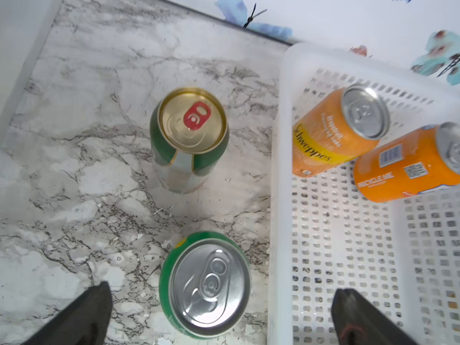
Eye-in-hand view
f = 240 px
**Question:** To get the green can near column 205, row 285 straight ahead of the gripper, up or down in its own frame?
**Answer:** In the gripper's own frame, the vertical direction toward the green can near column 205, row 285 is down.

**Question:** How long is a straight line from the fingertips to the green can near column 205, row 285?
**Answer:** The Euclidean distance from the gripper fingertips to the green can near column 205, row 285 is 6.1 cm.

